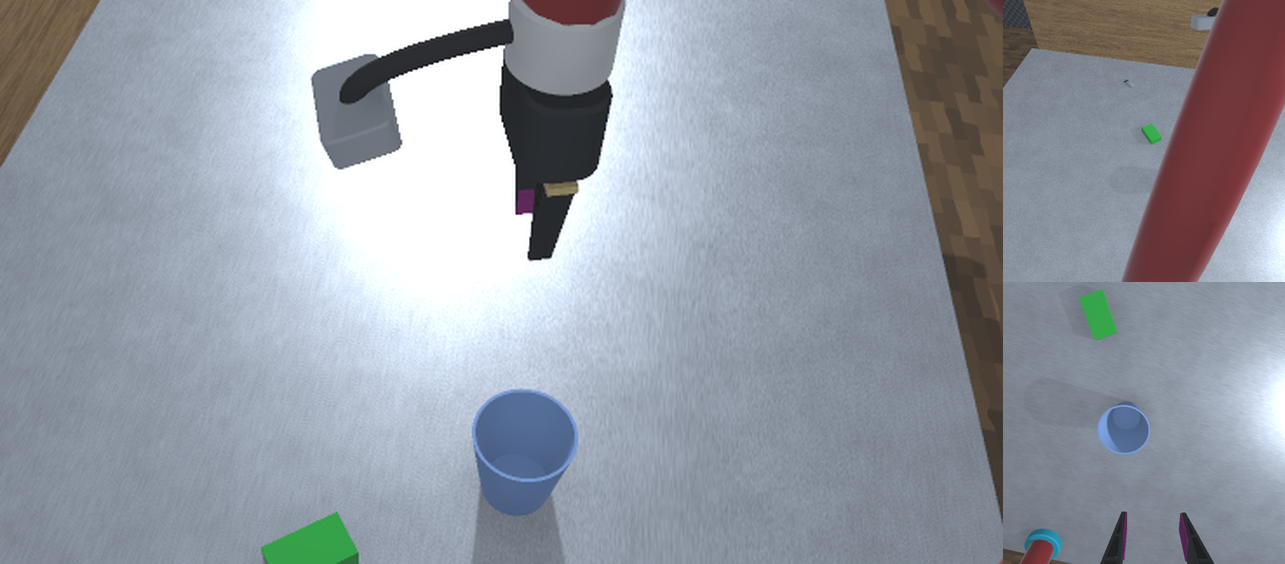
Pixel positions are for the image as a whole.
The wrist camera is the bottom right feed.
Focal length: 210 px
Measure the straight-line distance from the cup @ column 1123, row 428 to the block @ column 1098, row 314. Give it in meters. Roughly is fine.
0.22 meters.
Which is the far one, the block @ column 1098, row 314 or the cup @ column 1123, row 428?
The cup.
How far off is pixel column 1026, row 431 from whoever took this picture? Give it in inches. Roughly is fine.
18 inches.
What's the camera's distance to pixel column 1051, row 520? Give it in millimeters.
527 millimeters.
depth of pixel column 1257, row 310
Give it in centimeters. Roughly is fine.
39 centimeters.
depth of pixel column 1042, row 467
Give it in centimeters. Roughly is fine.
48 centimeters.
